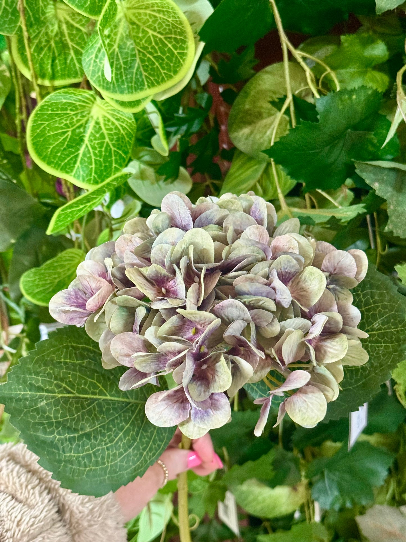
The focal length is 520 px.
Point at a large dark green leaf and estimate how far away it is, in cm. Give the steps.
Location: (332, 139)
Opposite edges: (288, 174), (380, 97)
Apparent size = √((380 - 288)² + (174 - 97)²) = 120 px
Real size ≈ 9.0 cm
Distance = focal length × real size / apparent size = 520 × 9.0 / 120 = 39.0 cm
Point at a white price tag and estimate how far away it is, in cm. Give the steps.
Location: (357, 424)
Opposite edges: (348, 450), (365, 402)
Apparent size = √((365 - 348)² + (450 - 402)²) = 51 px
Real size ≈ 4.3 cm
Distance = focal length × real size / apparent size = 520 × 4.3 / 51 = 43.8 cm
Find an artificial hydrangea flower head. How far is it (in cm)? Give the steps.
Location: (220, 311)
Opposite edges: (58, 294), (365, 335)
Apparent size = √((365 - 58)² + (335 - 294)²) = 310 px
Real size ≈ 17.1 cm
Distance = focal length × real size / apparent size = 520 × 17.1 / 310 = 28.7 cm
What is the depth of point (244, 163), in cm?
47.7
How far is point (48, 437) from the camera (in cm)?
33.3
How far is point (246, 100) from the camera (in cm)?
45.5
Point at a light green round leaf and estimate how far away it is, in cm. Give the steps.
Location: (80, 137)
Opposite edges: (28, 122), (129, 151)
Apparent size = √((129 - 28)² + (151 - 122)²) = 105 px
Real size ≈ 7.7 cm
Distance = focal length × real size / apparent size = 520 × 7.7 / 105 = 38.1 cm
